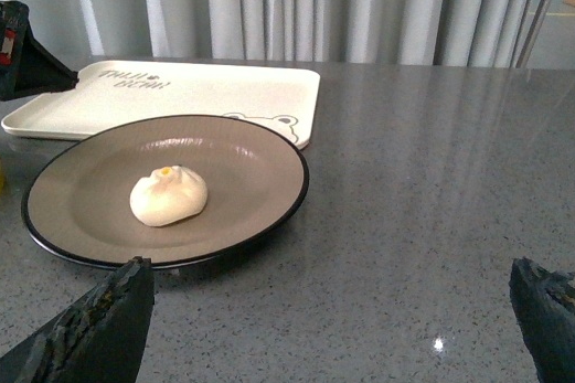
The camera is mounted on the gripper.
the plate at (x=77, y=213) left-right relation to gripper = left
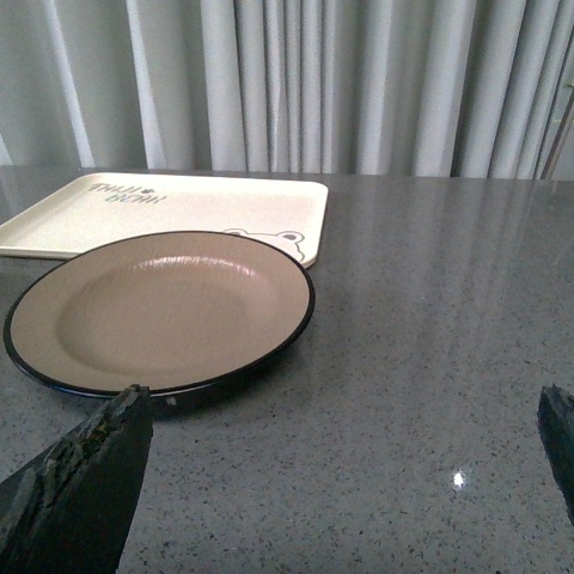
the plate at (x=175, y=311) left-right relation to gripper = left
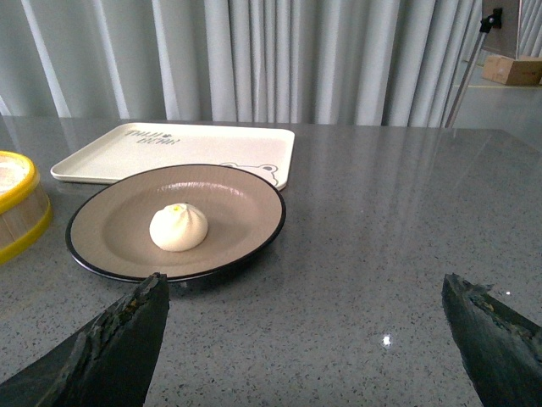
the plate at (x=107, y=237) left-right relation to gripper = left
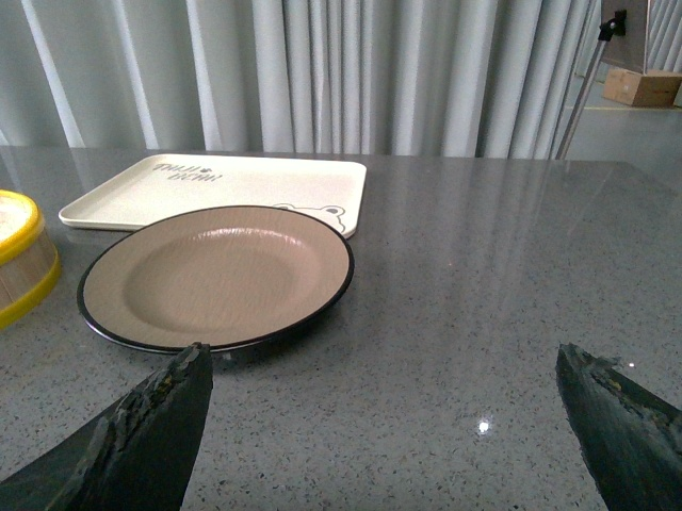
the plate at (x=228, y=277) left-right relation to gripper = left
